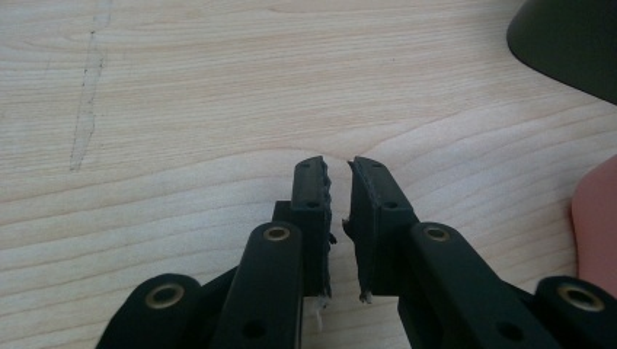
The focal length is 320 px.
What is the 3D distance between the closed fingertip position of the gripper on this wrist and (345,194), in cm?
0.5

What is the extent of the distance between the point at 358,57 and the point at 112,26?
0.144 meters

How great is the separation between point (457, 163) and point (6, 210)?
0.191 meters

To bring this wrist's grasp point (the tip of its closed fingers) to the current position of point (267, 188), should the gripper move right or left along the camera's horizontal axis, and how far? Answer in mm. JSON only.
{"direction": "left", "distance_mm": 27}

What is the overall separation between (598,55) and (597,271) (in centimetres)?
9.7

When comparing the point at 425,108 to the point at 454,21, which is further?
the point at 454,21

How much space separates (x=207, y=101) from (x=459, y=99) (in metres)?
0.123

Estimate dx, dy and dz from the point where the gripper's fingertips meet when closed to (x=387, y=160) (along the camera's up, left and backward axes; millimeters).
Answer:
(14, -25, -24)

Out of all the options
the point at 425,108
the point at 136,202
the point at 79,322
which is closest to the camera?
the point at 79,322

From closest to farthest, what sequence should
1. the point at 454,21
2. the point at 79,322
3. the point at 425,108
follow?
the point at 79,322 < the point at 425,108 < the point at 454,21

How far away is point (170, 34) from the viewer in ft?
0.588

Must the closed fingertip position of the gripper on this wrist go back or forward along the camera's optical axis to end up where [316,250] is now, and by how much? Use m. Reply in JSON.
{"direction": "back", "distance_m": 0.035}

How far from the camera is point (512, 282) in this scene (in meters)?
0.113

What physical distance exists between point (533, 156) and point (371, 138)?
0.233 ft

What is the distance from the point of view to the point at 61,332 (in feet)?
0.356

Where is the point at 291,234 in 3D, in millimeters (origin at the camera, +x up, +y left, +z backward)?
(-14, 4, -72)

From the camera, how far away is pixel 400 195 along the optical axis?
8.4cm

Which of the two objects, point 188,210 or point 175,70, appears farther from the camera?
point 175,70

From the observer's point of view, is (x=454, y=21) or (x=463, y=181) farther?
(x=454, y=21)

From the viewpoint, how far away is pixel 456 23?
179mm

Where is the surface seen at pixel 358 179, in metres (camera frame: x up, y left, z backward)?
(-0.001, -0.015, -0.095)

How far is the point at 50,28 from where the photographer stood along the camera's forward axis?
0.600 feet

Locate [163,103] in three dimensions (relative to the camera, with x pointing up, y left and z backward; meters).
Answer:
(0.035, 0.071, -0.155)

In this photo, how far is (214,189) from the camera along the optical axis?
0.133 m

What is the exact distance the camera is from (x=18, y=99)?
0.158 meters

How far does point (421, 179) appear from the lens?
133mm
